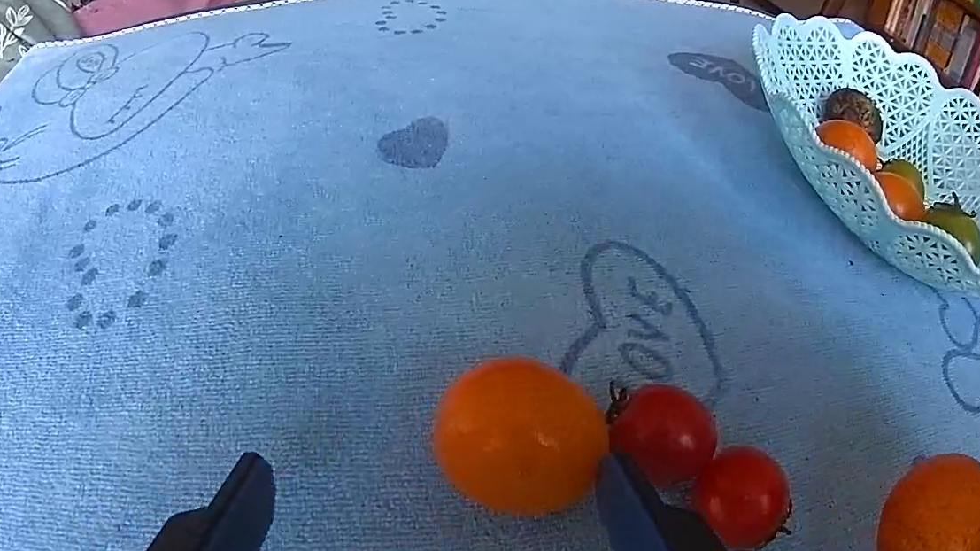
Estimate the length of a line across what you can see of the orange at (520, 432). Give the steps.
Physical span ≈ 3.5 cm
Edges: (488, 507), (549, 366)
Span in pixels = √((549 − 488)² + (507 − 366)²) = 154 px
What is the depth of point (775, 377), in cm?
15.8
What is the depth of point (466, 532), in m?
0.13
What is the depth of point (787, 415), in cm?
14.9
